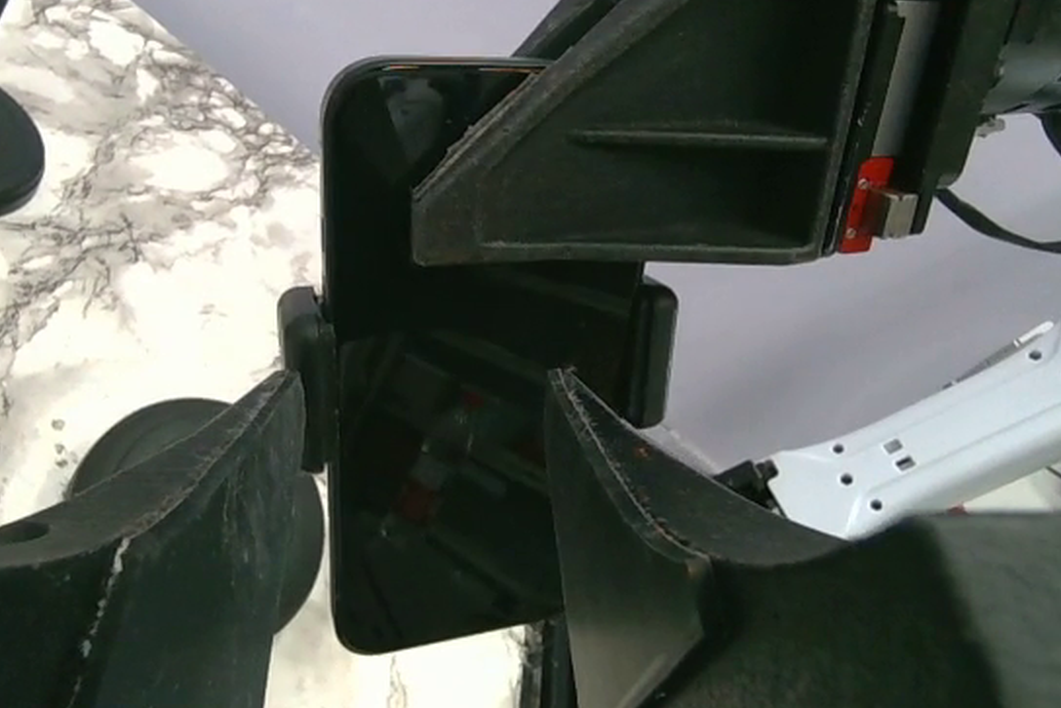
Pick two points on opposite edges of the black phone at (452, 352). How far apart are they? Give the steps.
True size ~ 7.4 cm
Endpoints: (337, 356), (665, 346)
Size in the image = sqrt((665 - 337)**2 + (356 - 346)**2) = 328 px
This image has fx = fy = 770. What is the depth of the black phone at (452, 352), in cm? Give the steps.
Depth = focal length * true size / size in the image = 770 * 7.4 / 328 = 17.4 cm
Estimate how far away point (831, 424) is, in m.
0.749
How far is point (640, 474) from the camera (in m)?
0.092
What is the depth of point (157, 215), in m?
0.463
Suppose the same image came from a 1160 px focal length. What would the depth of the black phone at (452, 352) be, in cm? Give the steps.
Depth = focal length * true size / size in the image = 1160 * 7.4 / 328 = 26.2 cm
